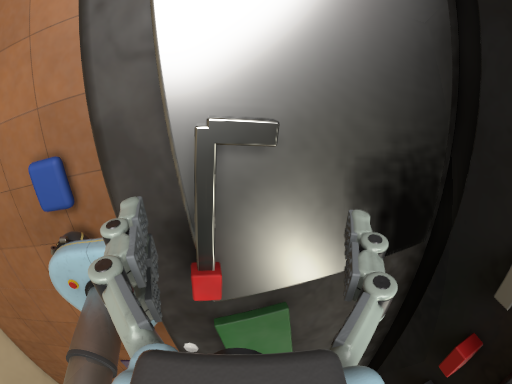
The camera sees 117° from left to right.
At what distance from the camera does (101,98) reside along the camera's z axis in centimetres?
13.7

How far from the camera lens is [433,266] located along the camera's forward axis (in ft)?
0.849

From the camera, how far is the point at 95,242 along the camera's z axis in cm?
71.5

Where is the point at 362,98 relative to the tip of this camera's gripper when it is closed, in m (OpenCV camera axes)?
(0.084, -0.090, 0.022)

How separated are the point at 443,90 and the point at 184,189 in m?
0.245

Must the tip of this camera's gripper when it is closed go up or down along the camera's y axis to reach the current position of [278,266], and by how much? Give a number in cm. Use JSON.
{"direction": "down", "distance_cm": 4.6}

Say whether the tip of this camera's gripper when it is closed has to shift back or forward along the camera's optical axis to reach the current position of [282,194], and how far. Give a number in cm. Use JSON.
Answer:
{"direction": "forward", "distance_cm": 4.1}

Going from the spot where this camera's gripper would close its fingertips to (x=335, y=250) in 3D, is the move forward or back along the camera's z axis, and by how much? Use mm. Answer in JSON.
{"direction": "forward", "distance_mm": 78}

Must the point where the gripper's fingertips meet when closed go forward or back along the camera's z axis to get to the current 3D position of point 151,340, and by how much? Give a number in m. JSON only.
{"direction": "back", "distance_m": 0.085}

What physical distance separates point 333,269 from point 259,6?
0.764 feet

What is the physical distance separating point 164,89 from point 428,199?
26.8 centimetres

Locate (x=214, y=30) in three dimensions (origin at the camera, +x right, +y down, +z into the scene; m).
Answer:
(-0.025, -0.098, 0.129)

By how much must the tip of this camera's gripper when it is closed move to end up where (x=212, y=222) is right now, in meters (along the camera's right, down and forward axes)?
(-0.025, 0.001, 0.025)

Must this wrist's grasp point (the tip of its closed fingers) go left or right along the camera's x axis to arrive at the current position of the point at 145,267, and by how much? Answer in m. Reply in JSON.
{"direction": "left", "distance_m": 0.045}

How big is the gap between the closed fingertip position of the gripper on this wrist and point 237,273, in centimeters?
8.3

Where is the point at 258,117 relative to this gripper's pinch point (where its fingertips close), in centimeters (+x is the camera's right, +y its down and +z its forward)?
(0.7, -6.9, 1.4)

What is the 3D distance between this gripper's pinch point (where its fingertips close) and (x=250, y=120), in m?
0.063

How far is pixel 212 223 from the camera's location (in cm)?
17.0

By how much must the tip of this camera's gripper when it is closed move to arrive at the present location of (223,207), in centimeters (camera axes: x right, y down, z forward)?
(-1.9, -0.9, 3.5)

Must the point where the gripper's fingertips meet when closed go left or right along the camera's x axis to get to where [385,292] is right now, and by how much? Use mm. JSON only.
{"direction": "right", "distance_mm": 55}
